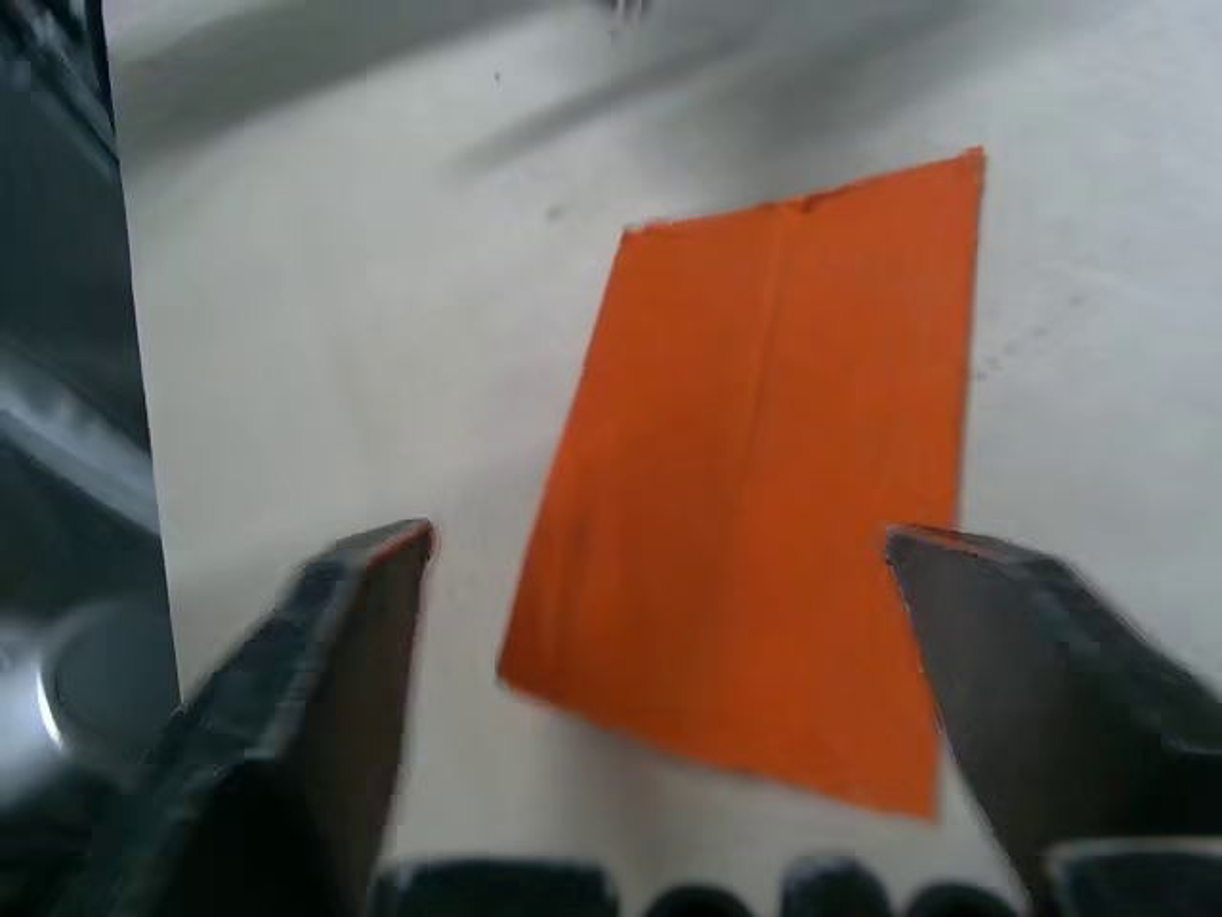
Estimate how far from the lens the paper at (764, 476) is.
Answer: It's 13.3 cm away.
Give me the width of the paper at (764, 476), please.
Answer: Looks like 7.2 cm.
